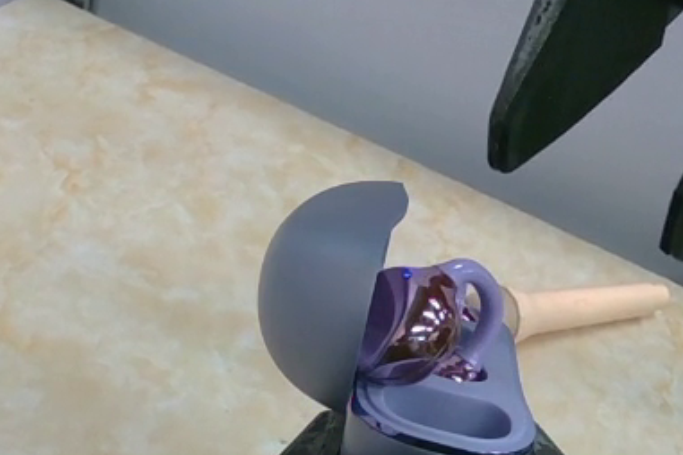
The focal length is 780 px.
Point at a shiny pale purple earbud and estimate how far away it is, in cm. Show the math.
Location: (414, 343)
Endpoints: (422, 267), (435, 372)
Span in pixels = sqrt((435 - 422)^2 + (372 - 267)^2) = 106 px
Real span ≈ 1.5 cm
Distance = focal length * real span / span in pixels = 780 * 1.5 / 106 = 11.0 cm
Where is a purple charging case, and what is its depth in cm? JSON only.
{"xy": [436, 454], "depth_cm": 10.2}
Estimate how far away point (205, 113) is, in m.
0.69
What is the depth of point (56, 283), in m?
0.50
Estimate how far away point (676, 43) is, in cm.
70.6
